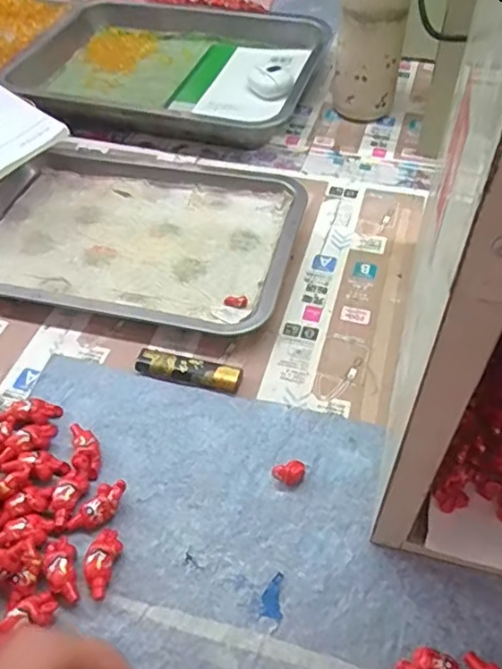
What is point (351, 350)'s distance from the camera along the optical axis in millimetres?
465

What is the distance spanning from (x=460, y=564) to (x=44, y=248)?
0.434 metres

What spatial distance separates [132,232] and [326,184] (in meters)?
0.200

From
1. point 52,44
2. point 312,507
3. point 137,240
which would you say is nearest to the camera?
point 312,507

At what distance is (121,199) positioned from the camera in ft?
1.962

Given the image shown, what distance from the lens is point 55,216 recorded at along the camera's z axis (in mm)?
573

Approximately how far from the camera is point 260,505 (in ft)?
1.243

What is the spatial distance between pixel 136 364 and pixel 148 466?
0.086 meters

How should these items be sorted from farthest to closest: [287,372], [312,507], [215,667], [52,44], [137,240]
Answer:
[52,44] → [137,240] → [287,372] → [312,507] → [215,667]

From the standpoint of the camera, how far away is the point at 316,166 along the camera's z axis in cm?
62.4

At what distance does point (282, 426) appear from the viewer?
0.419 metres

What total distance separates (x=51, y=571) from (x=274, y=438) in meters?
0.165

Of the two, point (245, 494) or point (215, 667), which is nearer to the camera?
point (215, 667)

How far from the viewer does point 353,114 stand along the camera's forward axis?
682 millimetres

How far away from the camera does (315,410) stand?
0.429m

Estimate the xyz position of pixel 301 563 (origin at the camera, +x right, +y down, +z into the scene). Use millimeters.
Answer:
(30, 138, 356)

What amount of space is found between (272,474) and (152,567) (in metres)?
0.096

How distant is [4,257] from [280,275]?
0.838 feet

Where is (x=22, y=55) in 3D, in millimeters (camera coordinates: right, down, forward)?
(-275, -336, 718)

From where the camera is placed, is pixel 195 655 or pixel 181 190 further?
pixel 181 190

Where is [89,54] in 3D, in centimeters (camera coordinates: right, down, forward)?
(-21.0, -36.2, 77.2)

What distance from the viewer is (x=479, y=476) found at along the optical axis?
0.371 m

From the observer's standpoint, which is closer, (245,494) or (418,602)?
(418,602)
